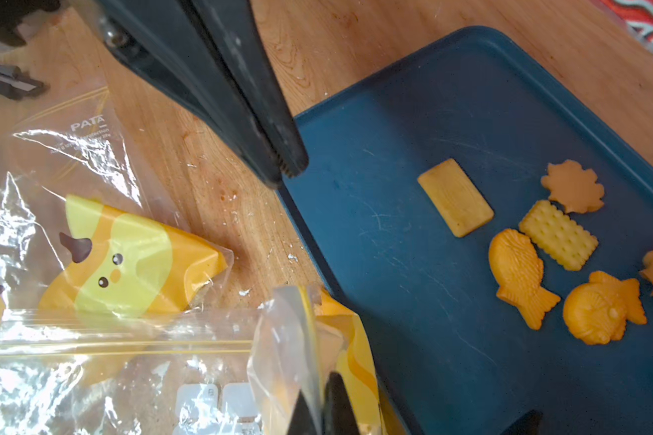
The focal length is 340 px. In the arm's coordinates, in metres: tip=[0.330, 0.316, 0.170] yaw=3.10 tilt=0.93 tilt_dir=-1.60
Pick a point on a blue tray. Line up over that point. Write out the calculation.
Blue tray: at (467, 102)
Spot straight below the gripper: (329, 386)
Error right in the picture ≈ 0.130 m
Error up in the picture ≈ 0.223 m
Picture right, in the arm's axes = (cos(yaw), sin(yaw)) = (cos(3.10), sin(3.10)) = (-0.999, 0.042)
Picture up, in the arm's axes = (-sin(yaw), cos(yaw)) = (-0.042, -0.999)
Move = error right × picture right + error up × picture up = 0.130 × (-0.999, 0.042) + 0.223 × (-0.042, -0.999) = (-0.139, -0.217) m
Target = tip + move = (0.330, 0.316) + (-0.139, -0.217) = (0.191, 0.099) m
Length of the move = √((-0.139)² + (-0.217)²) = 0.258 m
Lined up already (within 0.02 m)? 0.258 ≥ 0.02, so no
